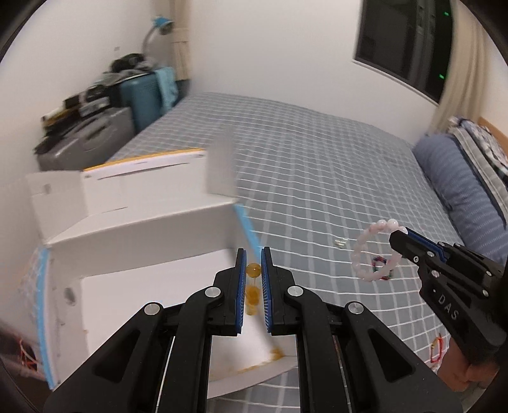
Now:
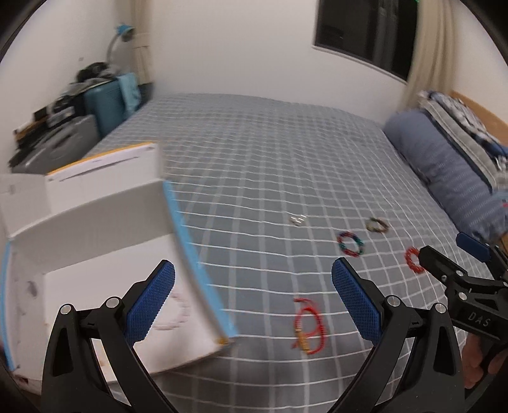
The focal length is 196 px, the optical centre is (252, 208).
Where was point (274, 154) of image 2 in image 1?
[316, 171]
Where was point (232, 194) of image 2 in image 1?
[282, 211]
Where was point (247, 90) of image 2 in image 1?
[286, 98]
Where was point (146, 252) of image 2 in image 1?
[202, 265]
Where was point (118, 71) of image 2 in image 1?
[155, 64]
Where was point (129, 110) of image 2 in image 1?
[166, 105]
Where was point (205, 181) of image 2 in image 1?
[254, 195]
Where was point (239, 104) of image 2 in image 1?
[279, 112]
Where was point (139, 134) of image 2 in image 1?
[178, 133]
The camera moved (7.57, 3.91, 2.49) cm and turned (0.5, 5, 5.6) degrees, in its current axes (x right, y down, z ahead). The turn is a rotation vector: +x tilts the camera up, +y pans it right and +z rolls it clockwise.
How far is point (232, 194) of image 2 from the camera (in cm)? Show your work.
In image 1: (282, 211)
Lens distortion: small
Without the rotation = (282, 211) rotated by (-0.5, -5, -5.6) degrees = (265, 211)
Shift in x = 265 - 232 = 33 px
Pixels from centre = 265 - 252 = 13 px
Depth = (focal length × move right - pixels from centre × move ahead) / shift = (196 × 7.57 - 13 × 2.49) / 33 = (1483.72 - 32.37) / 33 = 1451.35 / 33 = 44.0 cm
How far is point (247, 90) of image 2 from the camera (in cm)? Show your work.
In image 1: (286, 98)
Lens distortion: too large to triangulate
Depth by eye ≈ 100.0 cm
